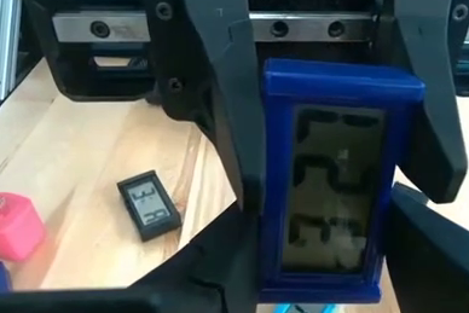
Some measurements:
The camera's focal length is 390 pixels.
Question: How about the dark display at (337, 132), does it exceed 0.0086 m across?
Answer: Yes

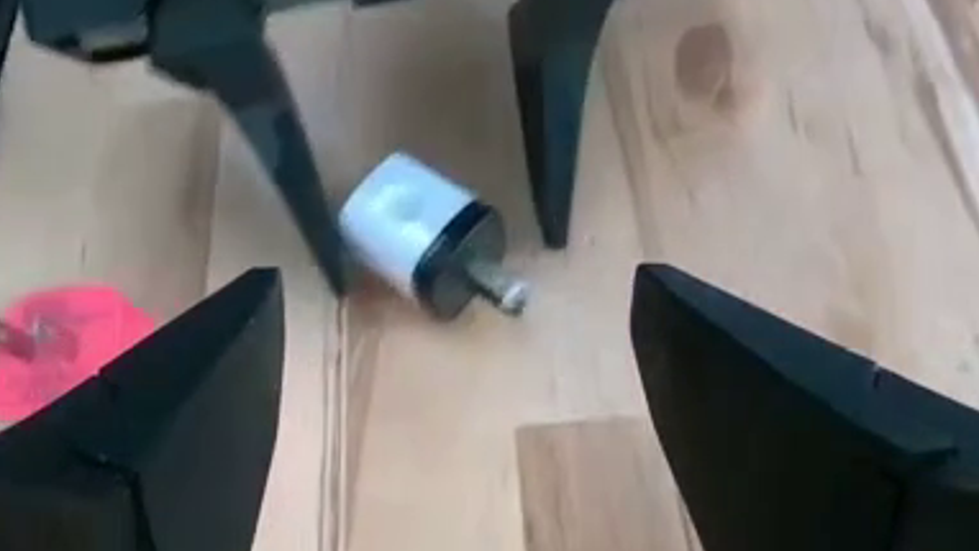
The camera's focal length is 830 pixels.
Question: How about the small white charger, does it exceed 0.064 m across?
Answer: No

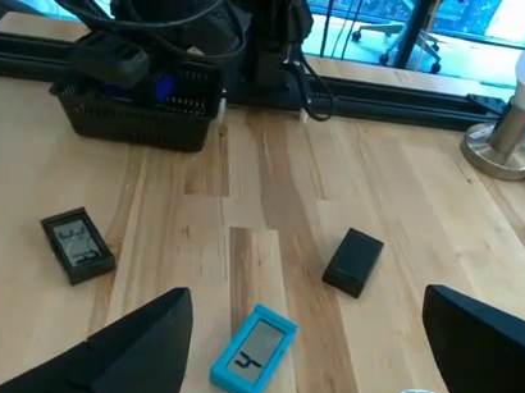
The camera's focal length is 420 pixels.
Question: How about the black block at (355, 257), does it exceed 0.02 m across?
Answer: Yes

